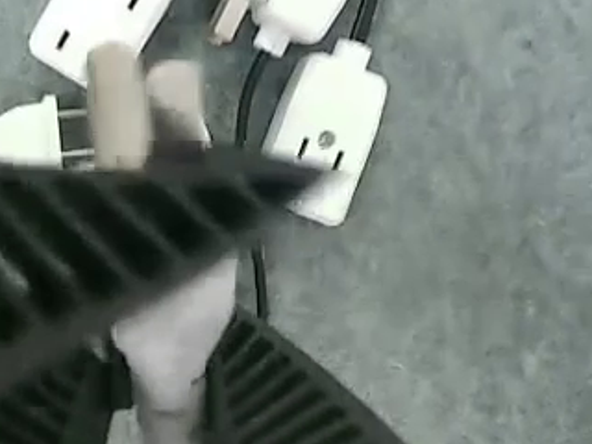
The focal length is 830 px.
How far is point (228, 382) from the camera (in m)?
0.112
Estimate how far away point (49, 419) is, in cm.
10.1
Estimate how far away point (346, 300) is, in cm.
28.0
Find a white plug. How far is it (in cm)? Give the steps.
Position in the image: (330, 106)
Edge pixels: (276, 109), (373, 145)
Size in the image = sqrt((373 - 276)^2 + (145 - 109)^2) = 103 px
True size: about 3.3 cm
Distance = focal length * true size / size in the image = 830 * 3.3 / 103 = 26.6 cm
